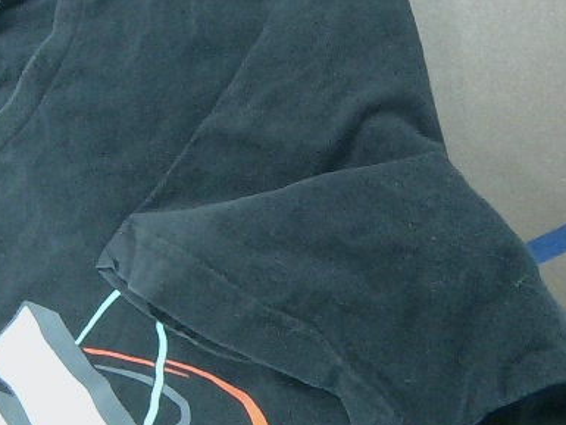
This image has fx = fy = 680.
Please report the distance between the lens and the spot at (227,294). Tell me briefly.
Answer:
The spot at (227,294) sits 26.6 cm from the camera.
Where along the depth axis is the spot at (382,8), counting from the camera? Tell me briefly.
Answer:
From where the picture was taken, the spot at (382,8) is about 28.7 cm away.
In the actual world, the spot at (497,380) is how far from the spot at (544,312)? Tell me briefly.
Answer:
Straight-line distance, the spot at (497,380) to the spot at (544,312): 2.9 cm.
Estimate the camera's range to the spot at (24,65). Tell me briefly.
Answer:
Along the camera's viewing axis, the spot at (24,65) is 36.4 cm out.
